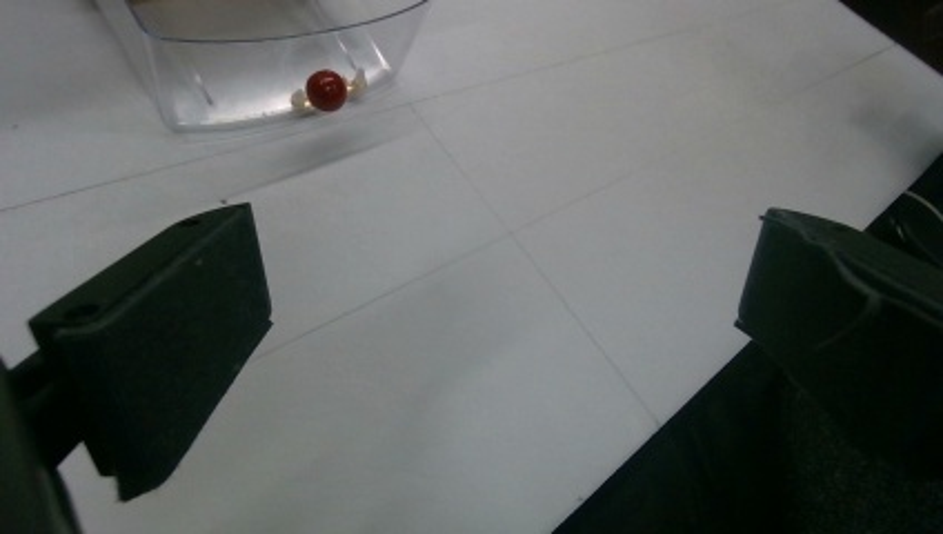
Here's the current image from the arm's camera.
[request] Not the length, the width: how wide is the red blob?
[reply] 0.6 inches
